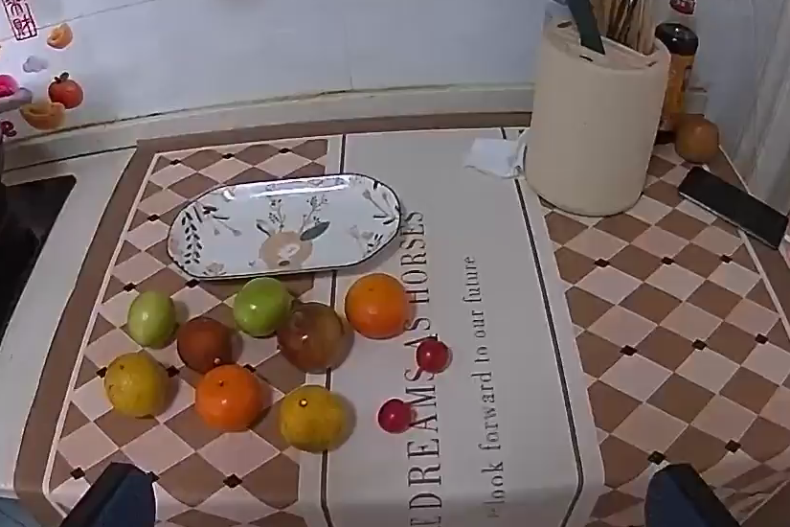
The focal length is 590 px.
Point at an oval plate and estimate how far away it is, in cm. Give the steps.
Location: (331, 220)
Endpoints: (168, 236), (400, 217)
Size in the image = sqrt((400 - 168)^2 + (236 - 217)^2) = 233 px
Actual size ≈ 27.8 cm
Depth = focal length * actual size / size in the image = 590 * 27.8 / 233 = 70.4 cm
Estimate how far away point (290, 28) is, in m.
0.73
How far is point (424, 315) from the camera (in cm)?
60.7
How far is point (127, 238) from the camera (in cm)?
70.8
